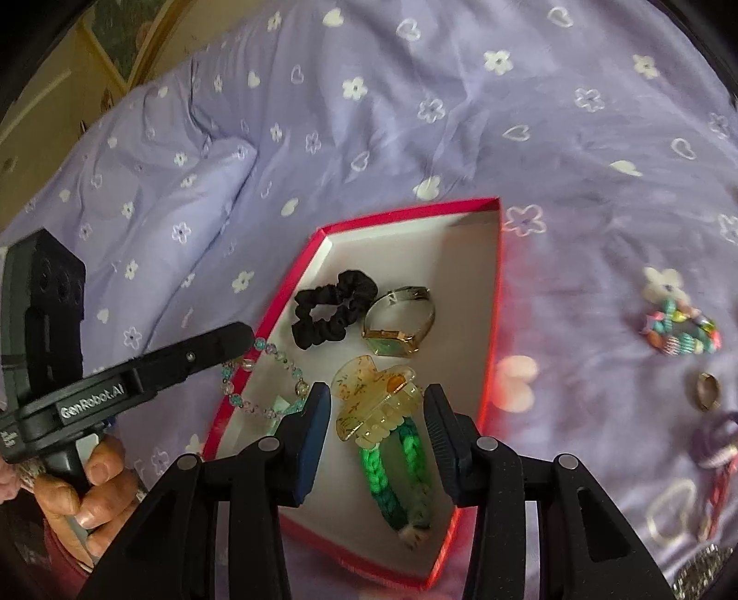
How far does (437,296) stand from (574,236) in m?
0.130

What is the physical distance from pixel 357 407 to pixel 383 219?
0.223 m

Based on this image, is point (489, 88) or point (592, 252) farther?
point (489, 88)

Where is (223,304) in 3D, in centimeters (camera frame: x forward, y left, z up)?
(38.0, 22.5, 1.8)

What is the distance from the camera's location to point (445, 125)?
0.336 m

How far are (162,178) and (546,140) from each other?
889mm

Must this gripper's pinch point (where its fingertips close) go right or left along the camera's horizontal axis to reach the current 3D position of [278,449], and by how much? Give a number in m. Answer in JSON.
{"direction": "left", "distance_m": 0.030}

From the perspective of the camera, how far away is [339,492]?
0.525 ft

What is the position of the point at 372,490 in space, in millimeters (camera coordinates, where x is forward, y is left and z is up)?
(142, 1, -100)

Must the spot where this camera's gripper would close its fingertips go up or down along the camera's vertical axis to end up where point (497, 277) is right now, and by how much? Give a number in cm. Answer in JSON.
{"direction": "up", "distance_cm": 6.2}

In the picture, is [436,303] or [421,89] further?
[421,89]

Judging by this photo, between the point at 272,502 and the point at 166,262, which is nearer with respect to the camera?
the point at 272,502

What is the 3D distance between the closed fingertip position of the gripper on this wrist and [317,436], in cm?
4.4

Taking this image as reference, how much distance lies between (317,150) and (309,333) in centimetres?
39.8

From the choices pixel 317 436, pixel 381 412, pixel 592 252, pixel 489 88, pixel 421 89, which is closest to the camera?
pixel 317 436

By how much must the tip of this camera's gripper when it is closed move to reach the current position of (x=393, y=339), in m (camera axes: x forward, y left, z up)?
(0.063, -0.012, 0.021)

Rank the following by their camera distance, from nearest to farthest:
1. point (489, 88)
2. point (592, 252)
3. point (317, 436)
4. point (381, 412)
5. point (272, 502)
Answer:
point (272, 502), point (317, 436), point (381, 412), point (592, 252), point (489, 88)

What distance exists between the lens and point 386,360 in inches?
8.16

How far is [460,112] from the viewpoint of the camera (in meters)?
0.323

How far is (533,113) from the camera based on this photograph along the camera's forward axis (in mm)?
262

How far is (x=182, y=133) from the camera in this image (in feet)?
1.865

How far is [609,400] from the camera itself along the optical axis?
0.115 meters

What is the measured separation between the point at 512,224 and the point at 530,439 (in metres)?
0.185

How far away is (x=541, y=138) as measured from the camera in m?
0.244

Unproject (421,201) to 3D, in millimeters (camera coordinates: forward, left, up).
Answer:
(320, -57, 139)

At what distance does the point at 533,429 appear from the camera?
130 mm

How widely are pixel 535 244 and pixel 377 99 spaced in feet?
1.174
